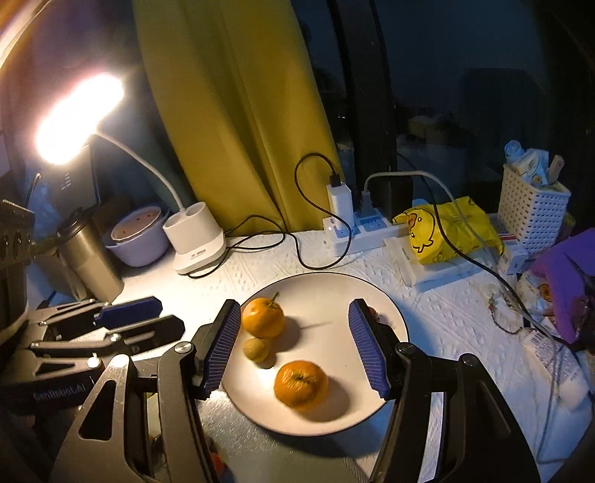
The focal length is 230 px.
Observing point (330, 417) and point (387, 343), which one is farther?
point (330, 417)

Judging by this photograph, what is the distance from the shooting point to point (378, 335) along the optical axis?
84 mm

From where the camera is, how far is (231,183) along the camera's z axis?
0.351m

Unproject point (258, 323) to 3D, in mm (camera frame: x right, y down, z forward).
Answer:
(-34, 75, 206)

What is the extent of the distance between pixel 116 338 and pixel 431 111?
516 mm

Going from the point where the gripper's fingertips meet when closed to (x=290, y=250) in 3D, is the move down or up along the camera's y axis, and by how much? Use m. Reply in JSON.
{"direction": "up", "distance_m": 0.025}

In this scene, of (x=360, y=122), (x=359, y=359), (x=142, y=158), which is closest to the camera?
(x=359, y=359)

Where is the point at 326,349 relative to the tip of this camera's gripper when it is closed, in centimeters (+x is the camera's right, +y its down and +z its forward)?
(3.0, 6.7, 7.6)

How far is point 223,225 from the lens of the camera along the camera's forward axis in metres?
0.418

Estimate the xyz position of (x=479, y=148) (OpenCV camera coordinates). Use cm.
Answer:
(39.6, -20.3, 33.9)

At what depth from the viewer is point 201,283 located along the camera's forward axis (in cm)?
32.8

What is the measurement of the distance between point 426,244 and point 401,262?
0.041m

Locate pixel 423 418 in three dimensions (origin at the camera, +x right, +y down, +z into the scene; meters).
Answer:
(0.035, 0.047, 0.041)

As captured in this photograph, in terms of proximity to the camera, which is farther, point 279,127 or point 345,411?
point 279,127

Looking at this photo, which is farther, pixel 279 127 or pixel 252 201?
pixel 252 201

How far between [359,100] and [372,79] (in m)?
0.042

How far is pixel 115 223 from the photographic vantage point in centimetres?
38.3

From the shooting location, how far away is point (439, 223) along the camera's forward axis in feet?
0.692

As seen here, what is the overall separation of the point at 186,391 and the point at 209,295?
0.269 metres

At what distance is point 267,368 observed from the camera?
0.650ft

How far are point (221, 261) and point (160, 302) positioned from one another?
0.207 m

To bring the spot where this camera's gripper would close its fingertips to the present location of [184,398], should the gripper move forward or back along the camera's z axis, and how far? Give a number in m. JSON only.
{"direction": "back", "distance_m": 0.080}

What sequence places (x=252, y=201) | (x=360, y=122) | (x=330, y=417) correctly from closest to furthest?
(x=330, y=417) → (x=360, y=122) → (x=252, y=201)

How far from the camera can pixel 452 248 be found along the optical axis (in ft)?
0.659

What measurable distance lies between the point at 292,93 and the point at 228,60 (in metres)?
0.105

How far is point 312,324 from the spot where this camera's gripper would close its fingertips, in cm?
11.7

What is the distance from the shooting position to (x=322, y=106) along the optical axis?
0.244 metres
